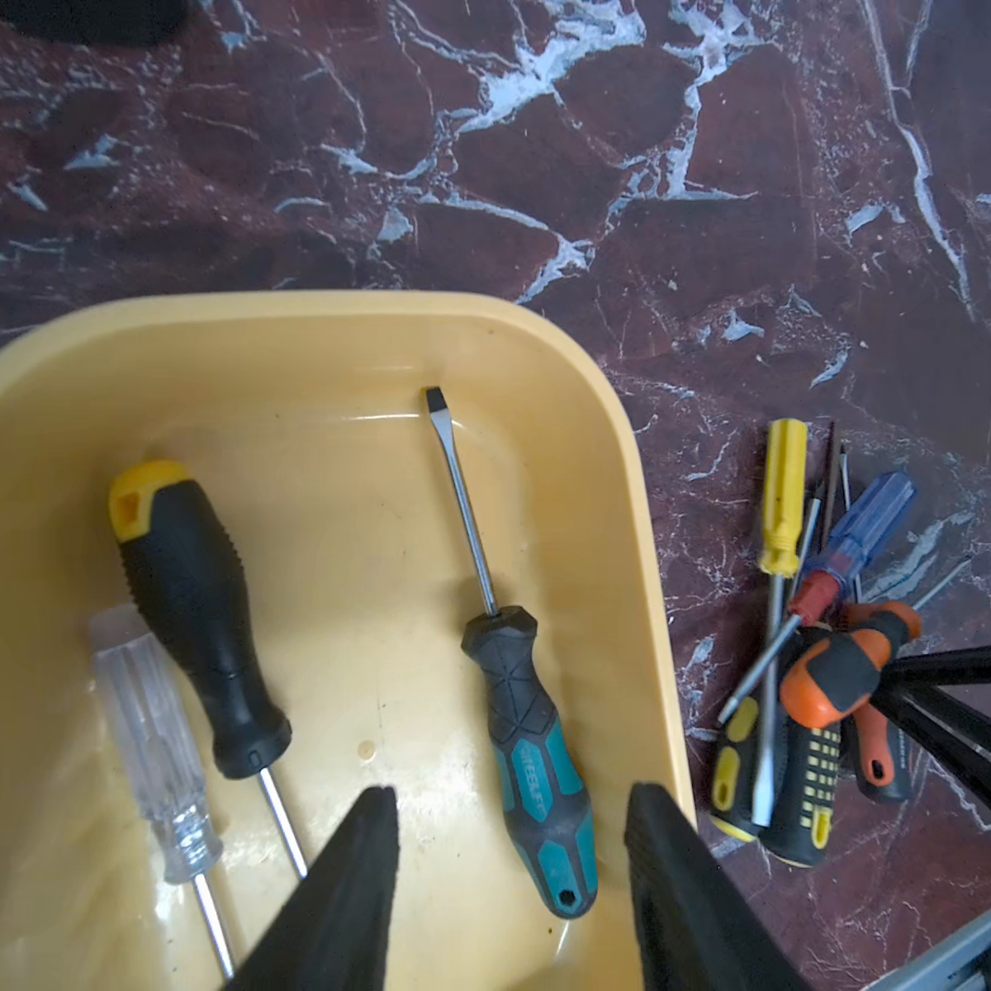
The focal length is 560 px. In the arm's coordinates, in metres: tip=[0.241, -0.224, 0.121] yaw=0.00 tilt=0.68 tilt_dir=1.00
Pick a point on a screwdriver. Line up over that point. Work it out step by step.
Screwdriver: at (547, 810)
Where the gripper would land: (389, 677)
Error right in the image ~ 0.046 m
Error up in the image ~ -0.038 m
Image right, in the arm's axes = (cos(yaw), sin(yaw)) = (cos(0.00), sin(0.00)) = (1.000, 0.000)
Image up, in the arm's axes = (-sin(yaw), cos(yaw)) = (0.000, 1.000)
Move = error right * image right + error up * image up = 0.046 * (1.000, 0.000) + (-0.038) * (0.000, 1.000) = (0.046, -0.038) m
Target = tip + move = (0.241, -0.224) + (0.046, -0.038) = (0.287, -0.262) m
Length of the move = sqrt(0.046**2 + (-0.038)**2) = 0.060 m
Lined up before the move (within 0.02 m)? 0.060 >= 0.02, so no
